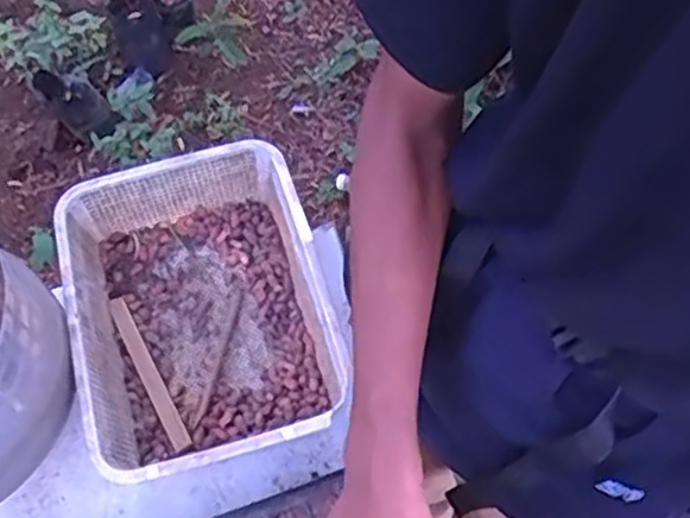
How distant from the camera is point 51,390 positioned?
0.60 meters

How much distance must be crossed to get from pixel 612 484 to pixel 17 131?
1450 millimetres

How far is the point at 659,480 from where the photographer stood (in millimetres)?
512

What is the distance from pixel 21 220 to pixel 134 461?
3.512 ft

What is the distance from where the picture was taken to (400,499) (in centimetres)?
46.0

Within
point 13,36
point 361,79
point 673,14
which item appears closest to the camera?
point 673,14

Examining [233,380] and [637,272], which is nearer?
[637,272]

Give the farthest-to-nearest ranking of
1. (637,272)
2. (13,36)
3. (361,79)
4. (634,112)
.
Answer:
1. (361,79)
2. (13,36)
3. (637,272)
4. (634,112)

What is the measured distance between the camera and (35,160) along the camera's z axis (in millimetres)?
1595

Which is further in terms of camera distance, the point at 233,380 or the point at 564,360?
the point at 233,380

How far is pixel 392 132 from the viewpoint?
472mm

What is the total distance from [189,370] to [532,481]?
326mm

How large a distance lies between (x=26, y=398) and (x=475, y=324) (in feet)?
1.13

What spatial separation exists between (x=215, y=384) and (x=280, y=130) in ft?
3.55

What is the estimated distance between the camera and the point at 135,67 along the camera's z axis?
165.0 cm

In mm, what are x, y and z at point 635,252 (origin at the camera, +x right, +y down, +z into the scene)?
(126, -3, 338)

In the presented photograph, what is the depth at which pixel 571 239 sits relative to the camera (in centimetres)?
36.2

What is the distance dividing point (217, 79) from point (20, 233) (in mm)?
550

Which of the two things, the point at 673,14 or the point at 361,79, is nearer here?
the point at 673,14

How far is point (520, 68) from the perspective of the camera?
354mm

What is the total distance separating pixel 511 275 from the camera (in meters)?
0.47

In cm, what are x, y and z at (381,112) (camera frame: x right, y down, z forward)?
(2.3, -9.2, 47.7)

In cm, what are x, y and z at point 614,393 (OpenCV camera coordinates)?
(15.4, 7.7, 44.4)
